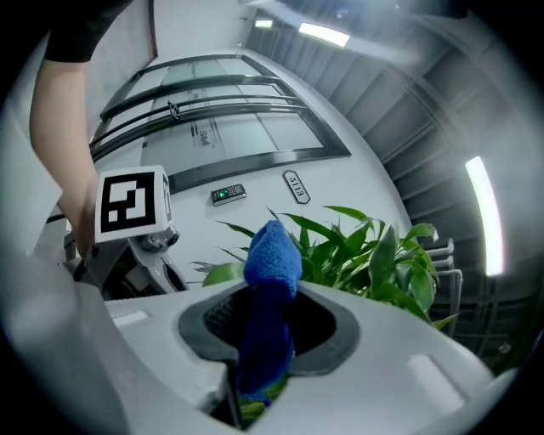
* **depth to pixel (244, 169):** 777mm
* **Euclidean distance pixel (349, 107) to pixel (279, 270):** 2529mm
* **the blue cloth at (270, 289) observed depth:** 72mm
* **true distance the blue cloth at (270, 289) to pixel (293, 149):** 1086mm
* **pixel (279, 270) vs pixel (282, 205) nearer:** pixel (279, 270)
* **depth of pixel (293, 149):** 964mm
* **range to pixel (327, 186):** 924mm
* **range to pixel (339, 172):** 1026mm
